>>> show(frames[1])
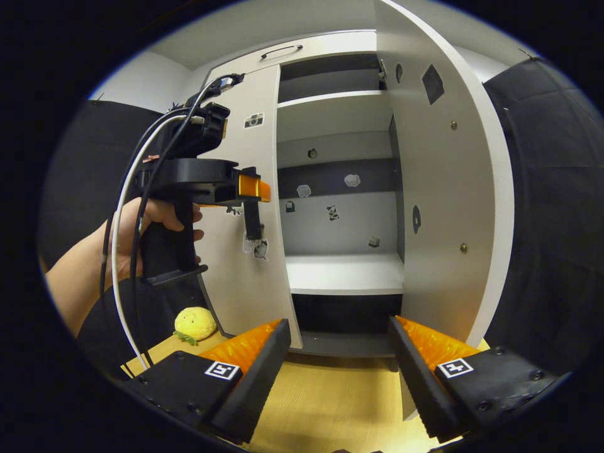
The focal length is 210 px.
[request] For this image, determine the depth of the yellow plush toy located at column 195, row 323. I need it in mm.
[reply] Around 597 mm
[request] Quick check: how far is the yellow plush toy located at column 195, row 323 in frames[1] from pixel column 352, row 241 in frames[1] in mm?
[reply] Around 672 mm
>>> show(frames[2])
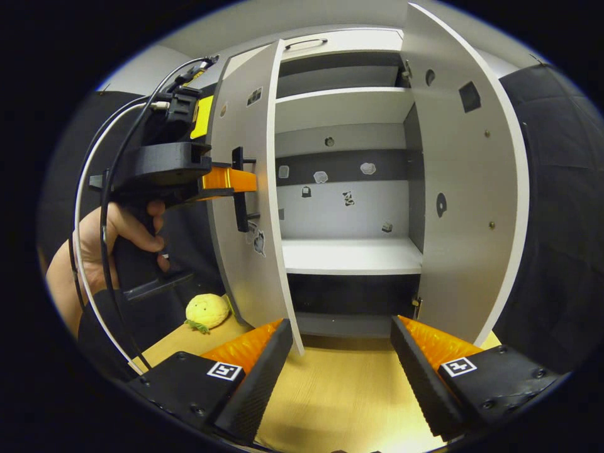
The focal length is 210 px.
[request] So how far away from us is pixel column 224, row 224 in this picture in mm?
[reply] Around 409 mm
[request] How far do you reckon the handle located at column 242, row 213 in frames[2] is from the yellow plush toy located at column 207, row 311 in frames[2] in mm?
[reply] Around 576 mm
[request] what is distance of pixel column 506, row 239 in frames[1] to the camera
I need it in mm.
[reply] Around 64 mm
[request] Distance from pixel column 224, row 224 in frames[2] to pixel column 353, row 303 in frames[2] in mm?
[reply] Around 457 mm
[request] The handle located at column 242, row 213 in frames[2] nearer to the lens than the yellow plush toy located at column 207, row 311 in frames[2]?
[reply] Yes
